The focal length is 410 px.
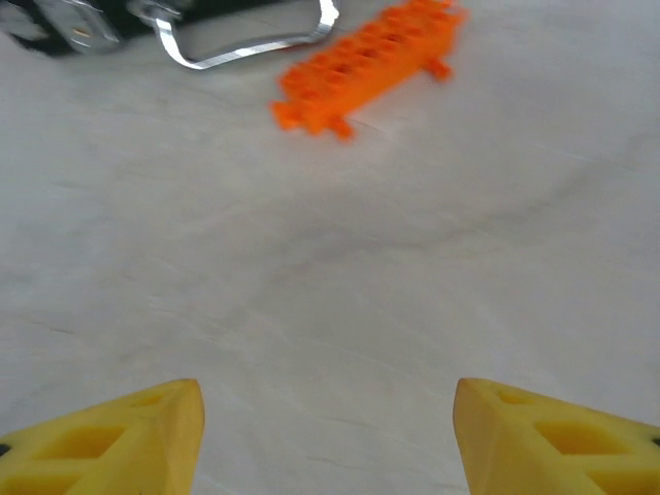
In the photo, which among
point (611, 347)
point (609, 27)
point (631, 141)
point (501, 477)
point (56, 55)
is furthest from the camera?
point (56, 55)

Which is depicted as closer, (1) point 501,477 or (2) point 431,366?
(1) point 501,477

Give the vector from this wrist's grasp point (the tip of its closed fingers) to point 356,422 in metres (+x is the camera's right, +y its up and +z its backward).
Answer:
(0.013, -0.041, -0.085)

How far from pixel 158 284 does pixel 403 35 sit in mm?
184

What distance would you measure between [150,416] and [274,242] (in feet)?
0.463

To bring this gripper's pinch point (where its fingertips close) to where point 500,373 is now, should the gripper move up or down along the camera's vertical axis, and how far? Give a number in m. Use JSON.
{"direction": "down", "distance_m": 0.019}

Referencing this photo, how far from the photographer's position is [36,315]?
216 millimetres

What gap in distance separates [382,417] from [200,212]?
0.139 meters

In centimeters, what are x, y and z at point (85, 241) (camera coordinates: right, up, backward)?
(-13.4, 0.4, -22.6)

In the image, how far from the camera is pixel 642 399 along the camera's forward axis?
16.5cm

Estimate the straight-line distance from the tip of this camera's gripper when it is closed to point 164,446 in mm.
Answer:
36

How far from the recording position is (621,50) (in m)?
0.215

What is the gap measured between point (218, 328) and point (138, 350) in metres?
0.042

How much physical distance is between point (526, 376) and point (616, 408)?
3.6 centimetres

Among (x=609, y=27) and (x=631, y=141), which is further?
(x=609, y=27)

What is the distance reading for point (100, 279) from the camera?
217 millimetres

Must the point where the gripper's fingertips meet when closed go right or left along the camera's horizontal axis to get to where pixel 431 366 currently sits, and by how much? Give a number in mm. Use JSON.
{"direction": "right", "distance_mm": 47}

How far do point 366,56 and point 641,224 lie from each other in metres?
0.158

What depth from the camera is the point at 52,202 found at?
0.778 ft

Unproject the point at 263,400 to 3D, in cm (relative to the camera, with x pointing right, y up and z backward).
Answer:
(-2.8, -7.0, -18.7)

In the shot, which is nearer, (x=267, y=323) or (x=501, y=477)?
(x=501, y=477)

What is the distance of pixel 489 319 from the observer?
18.3 cm

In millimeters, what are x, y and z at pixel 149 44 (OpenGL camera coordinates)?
(-115, 134, -263)

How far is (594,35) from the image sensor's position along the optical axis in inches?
8.65

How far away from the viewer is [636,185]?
0.630 feet

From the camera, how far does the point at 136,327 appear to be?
8.11 inches

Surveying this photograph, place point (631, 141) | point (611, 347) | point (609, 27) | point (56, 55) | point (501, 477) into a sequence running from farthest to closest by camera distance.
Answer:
point (56, 55), point (609, 27), point (631, 141), point (611, 347), point (501, 477)
